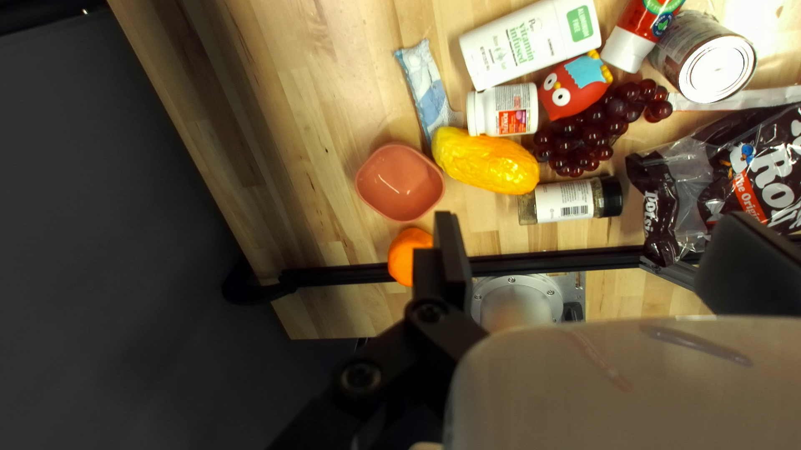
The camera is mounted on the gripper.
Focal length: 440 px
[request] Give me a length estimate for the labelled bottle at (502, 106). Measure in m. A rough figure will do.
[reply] It measures roughly 0.07 metres.
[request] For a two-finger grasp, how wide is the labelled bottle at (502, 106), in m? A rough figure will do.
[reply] Maybe 0.05 metres.
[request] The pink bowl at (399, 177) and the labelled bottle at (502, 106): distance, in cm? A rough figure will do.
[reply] They're about 15 centimetres apart.
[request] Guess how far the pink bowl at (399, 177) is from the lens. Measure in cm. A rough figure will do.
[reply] It's roughly 52 centimetres from the lens.
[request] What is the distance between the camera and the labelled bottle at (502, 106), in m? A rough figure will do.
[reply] About 0.42 metres from the camera.
